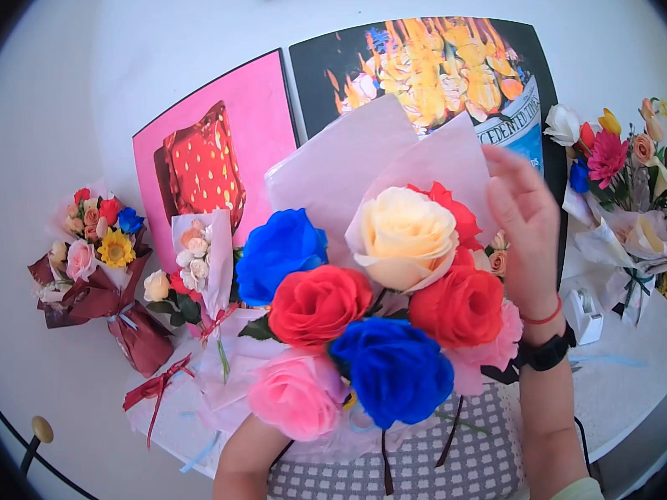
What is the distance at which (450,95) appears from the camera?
31.3 centimetres

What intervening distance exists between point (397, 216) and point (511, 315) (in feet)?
0.32

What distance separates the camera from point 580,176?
0.831 ft

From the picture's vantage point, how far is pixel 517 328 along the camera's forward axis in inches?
5.27

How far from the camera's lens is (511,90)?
279 millimetres

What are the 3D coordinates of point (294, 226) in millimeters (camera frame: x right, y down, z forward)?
(-22, -14, 148)

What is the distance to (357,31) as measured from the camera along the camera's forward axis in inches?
11.86

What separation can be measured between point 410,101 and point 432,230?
0.30 metres

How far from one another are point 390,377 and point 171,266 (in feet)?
1.88

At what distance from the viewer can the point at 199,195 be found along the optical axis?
0.46 meters

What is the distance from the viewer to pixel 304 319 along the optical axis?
0.435ft

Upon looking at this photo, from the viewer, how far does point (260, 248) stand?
149mm

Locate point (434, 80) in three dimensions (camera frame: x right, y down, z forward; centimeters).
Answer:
(15.4, -26.1, 30.9)

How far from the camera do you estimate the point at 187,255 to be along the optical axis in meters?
0.41

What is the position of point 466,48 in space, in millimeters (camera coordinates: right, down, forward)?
(210, -322, 273)

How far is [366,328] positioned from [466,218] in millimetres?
103

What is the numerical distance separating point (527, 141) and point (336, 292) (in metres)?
0.41

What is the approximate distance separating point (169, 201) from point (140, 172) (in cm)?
13.1
